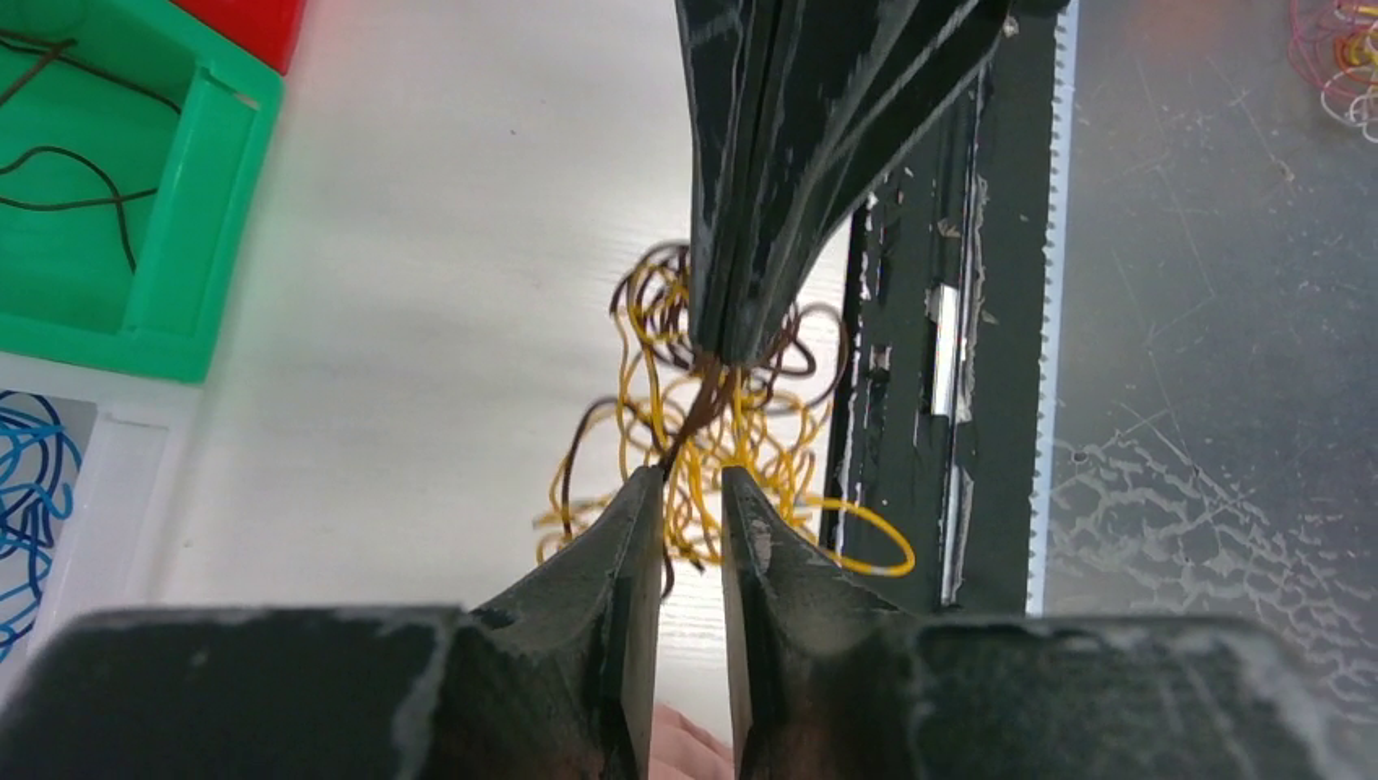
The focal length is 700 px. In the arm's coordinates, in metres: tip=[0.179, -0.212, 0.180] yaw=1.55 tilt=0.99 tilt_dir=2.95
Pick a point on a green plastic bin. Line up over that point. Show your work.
Green plastic bin: pixel (73, 307)
Going straight down, the gripper lands at: (599, 464)
Error right in the image ≈ -0.195 m
Error up in the image ≈ 0.061 m
Image right, in the arm's axes = (cos(yaw), sin(yaw)) = (cos(1.55), sin(1.55)) = (0.021, 1.000)
Image up, in the arm's axes = (-sin(yaw), cos(yaw)) = (-1.000, 0.021)
Move = error right · image right + error up · image up = -0.195 · (0.021, 1.000) + 0.061 · (-1.000, 0.021) = (-0.065, -0.194) m
Goal = tip + move = (0.179, -0.212) + (-0.065, -0.194) = (0.114, -0.406) m
Length of the move = √((-0.065)² + (-0.194)²) = 0.205 m
Lined up to begin with (within 0.02 m)? 0.205 ≥ 0.02, so no
